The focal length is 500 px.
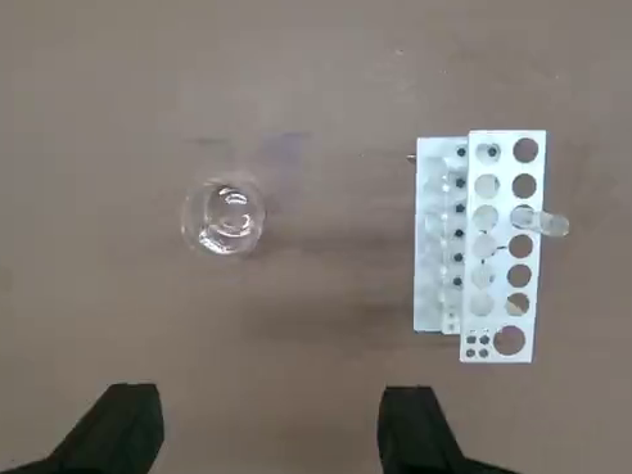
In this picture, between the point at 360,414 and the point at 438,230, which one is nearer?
the point at 438,230

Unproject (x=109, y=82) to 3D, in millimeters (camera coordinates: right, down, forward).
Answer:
(-223, -167, 532)

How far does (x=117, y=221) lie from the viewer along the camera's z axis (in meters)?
0.554

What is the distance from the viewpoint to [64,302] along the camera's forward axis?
0.567m

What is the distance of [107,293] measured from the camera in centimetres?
56.6

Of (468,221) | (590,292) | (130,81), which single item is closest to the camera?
(468,221)

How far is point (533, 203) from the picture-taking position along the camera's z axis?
0.454 metres

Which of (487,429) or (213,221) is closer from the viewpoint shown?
(213,221)

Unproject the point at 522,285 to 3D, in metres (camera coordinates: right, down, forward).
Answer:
(0.197, 0.047, 0.478)

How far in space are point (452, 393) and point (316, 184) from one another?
0.294 meters

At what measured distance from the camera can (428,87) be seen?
0.536m

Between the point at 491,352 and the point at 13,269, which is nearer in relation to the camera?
the point at 491,352

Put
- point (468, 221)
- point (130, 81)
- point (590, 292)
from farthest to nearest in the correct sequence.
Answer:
point (590, 292) → point (130, 81) → point (468, 221)

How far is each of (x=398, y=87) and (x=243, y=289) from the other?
281mm

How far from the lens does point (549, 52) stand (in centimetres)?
53.2

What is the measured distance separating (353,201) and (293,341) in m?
0.176

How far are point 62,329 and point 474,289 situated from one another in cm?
46.1

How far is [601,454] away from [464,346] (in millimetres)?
281

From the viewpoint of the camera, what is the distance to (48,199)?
0.550 meters

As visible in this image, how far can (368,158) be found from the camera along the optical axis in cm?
54.6

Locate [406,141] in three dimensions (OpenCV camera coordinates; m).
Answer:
(0.098, -0.104, 0.544)

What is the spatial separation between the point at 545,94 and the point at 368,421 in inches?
16.56

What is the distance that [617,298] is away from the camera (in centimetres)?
57.1
